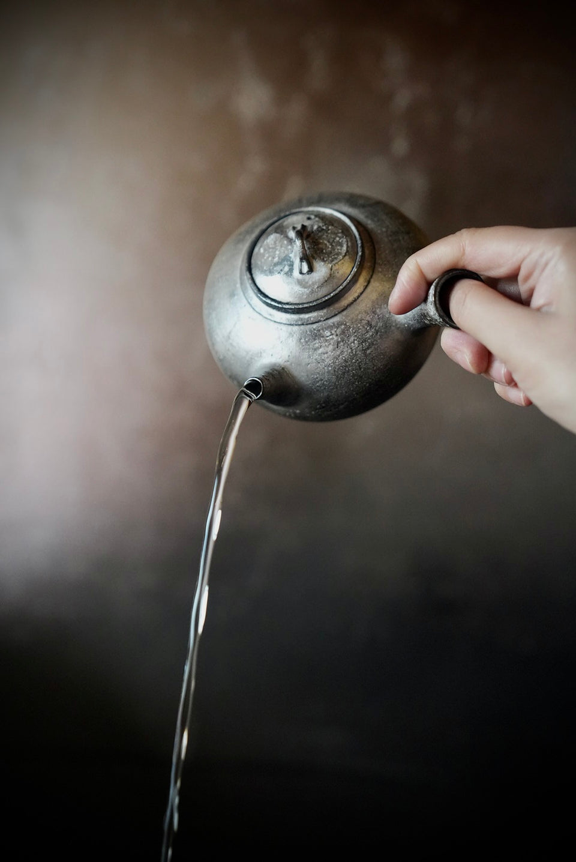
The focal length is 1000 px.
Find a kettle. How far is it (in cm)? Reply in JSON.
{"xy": [320, 306], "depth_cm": 46.1}
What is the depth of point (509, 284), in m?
0.488
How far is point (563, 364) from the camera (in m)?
0.414
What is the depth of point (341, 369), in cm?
46.6
